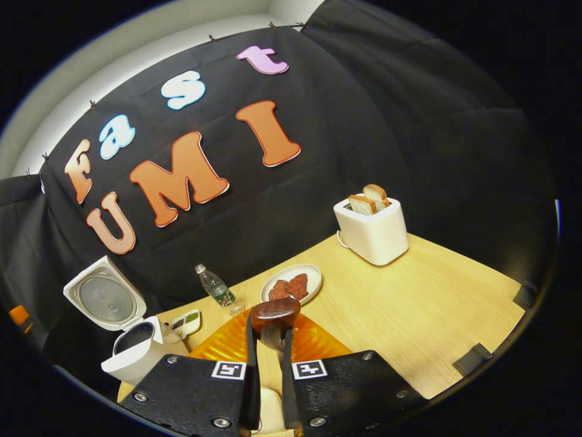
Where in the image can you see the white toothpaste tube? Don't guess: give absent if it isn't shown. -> absent
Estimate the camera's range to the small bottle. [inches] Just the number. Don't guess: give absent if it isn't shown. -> 19.8
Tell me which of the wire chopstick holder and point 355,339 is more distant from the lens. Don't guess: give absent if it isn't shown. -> absent
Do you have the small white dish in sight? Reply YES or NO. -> YES
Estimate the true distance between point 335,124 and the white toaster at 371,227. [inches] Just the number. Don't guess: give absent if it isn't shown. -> 22.0
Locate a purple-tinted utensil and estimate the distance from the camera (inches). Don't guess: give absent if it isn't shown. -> absent
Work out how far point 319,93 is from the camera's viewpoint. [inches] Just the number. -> 26.6
